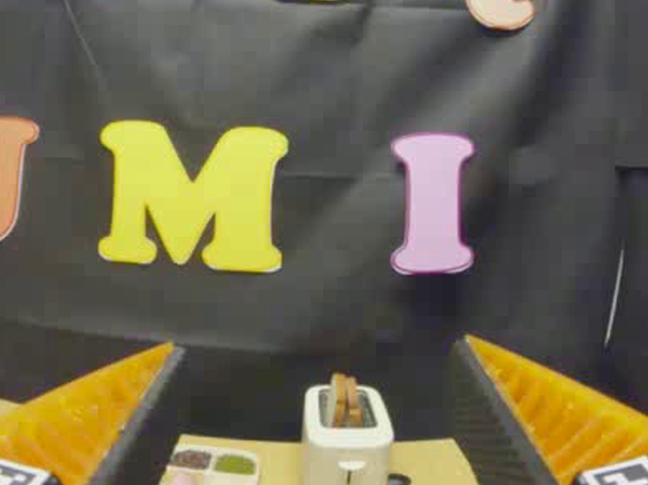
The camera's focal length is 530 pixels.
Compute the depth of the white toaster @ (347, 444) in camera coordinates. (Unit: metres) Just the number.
0.695
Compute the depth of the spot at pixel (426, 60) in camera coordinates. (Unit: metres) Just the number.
0.952
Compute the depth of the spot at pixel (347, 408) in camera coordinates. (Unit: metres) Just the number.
0.774
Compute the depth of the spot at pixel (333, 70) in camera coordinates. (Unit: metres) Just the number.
0.947
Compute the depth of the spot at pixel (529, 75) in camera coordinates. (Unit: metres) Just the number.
0.958
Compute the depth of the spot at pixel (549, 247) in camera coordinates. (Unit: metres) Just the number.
1.028
